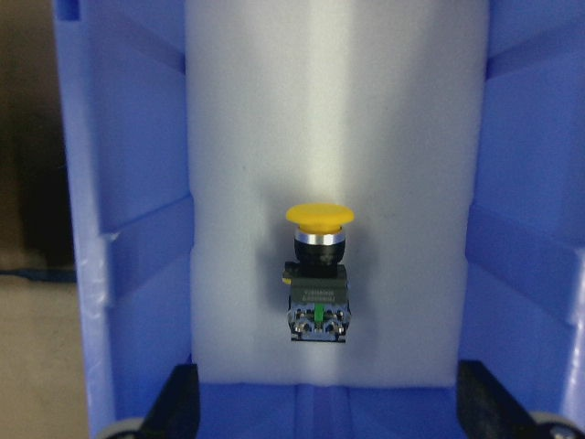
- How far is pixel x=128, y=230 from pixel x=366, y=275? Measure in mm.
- 149 mm
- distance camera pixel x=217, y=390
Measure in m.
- 0.280 m
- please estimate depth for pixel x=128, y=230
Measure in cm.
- 18.4 cm
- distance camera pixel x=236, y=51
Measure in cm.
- 24.9 cm
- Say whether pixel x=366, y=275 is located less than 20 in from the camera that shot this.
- yes
